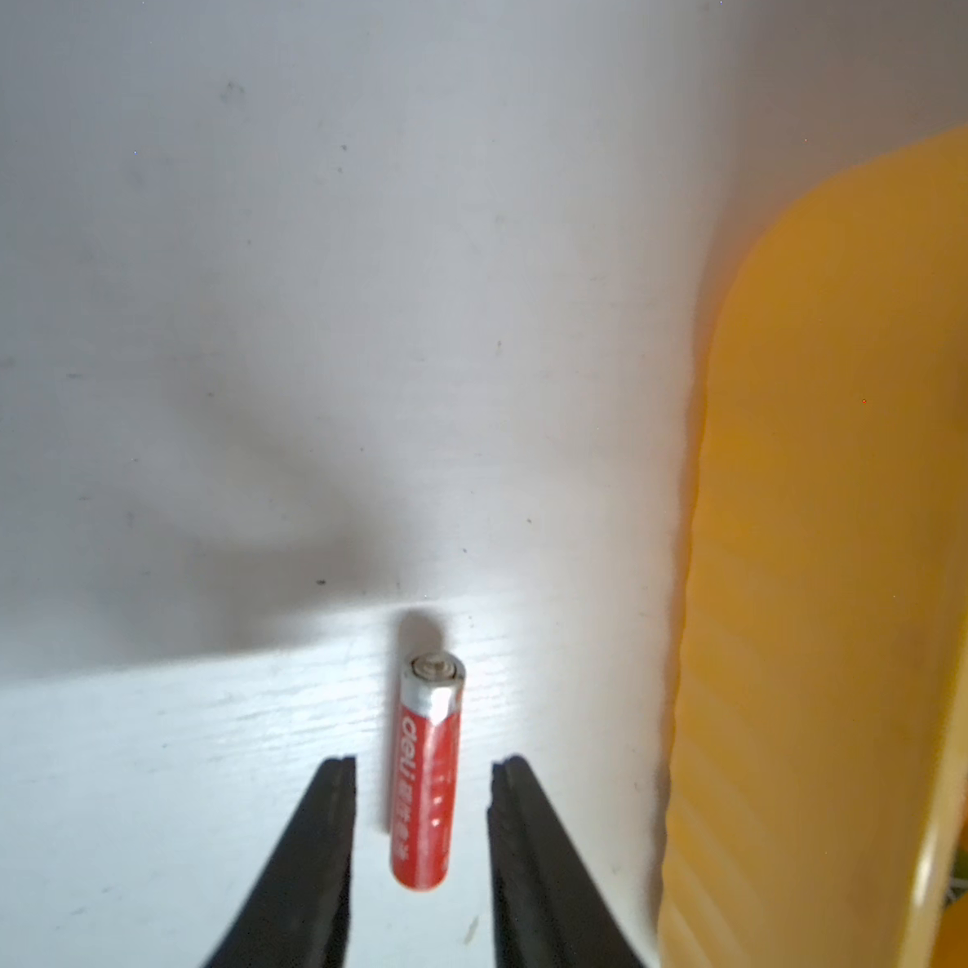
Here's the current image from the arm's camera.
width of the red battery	1.3cm.
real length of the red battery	4.9cm.
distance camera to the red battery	11.3cm.
